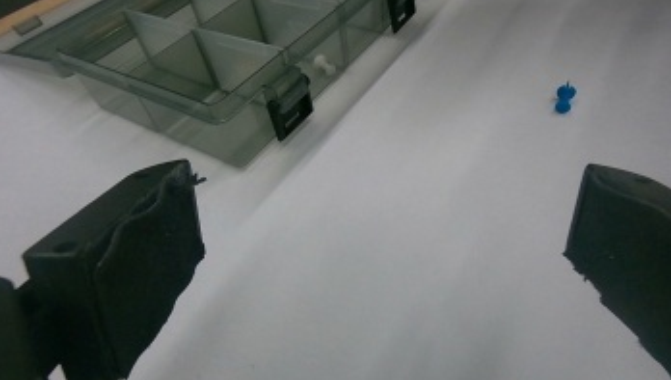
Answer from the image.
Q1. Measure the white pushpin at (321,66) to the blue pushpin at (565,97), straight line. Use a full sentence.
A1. The distance from the white pushpin at (321,66) to the blue pushpin at (565,97) is 13.0 cm.

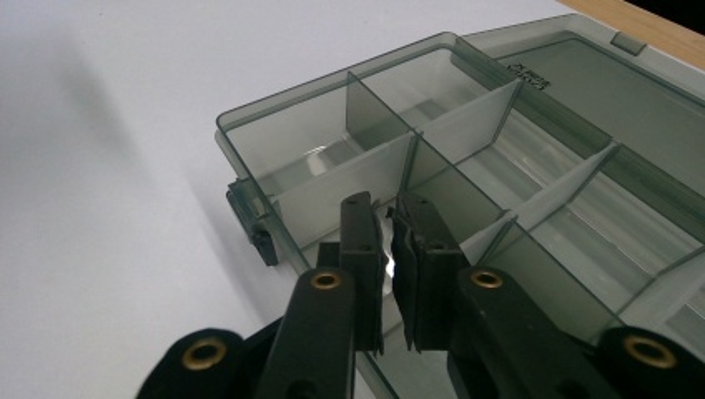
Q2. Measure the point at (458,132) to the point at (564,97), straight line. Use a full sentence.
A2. The distance from the point at (458,132) to the point at (564,97) is 10.6 cm.

